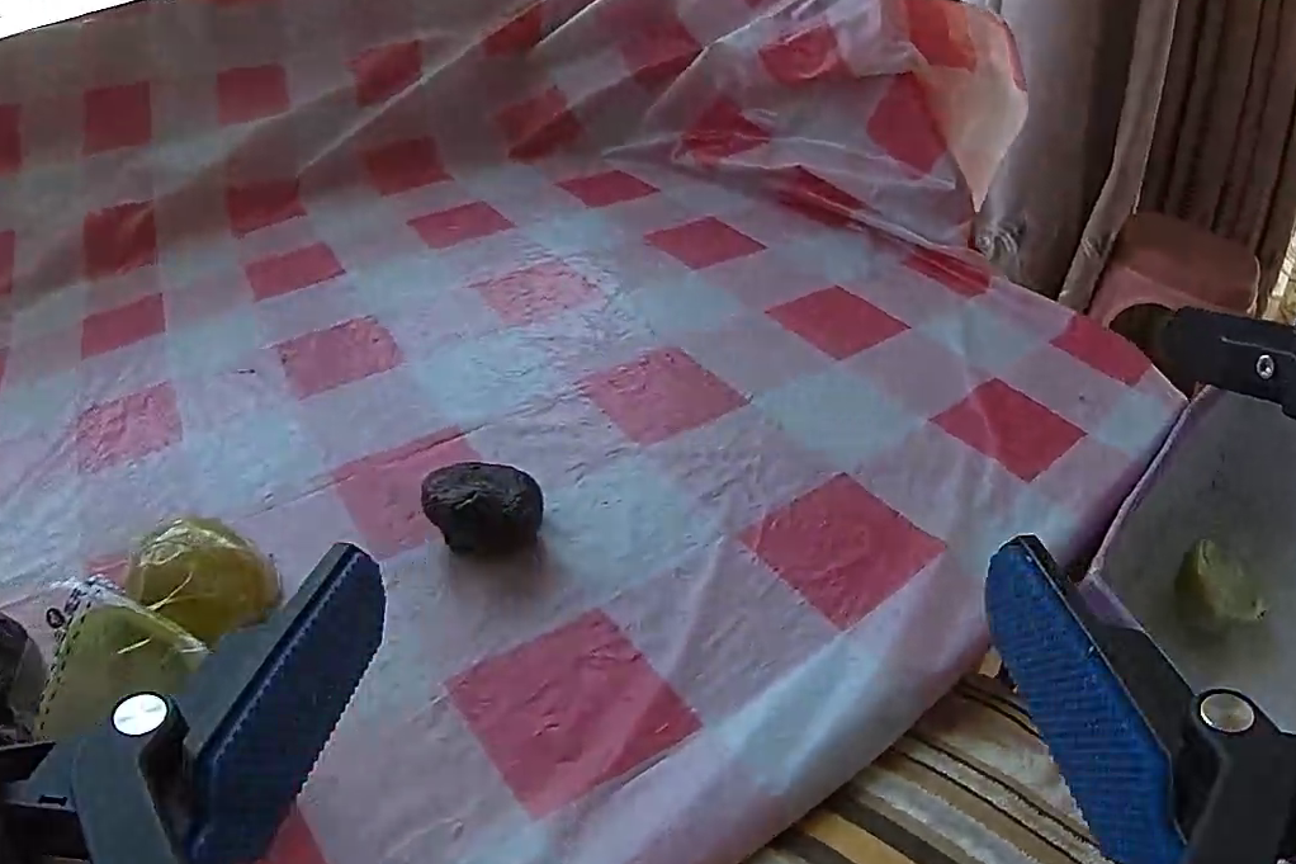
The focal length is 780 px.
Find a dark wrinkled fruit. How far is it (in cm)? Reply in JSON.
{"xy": [481, 505], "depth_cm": 24.1}
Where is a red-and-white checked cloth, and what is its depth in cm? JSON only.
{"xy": [633, 410], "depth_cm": 33.1}
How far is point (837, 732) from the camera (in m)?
0.20
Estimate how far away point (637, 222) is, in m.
0.50
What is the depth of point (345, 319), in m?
0.38
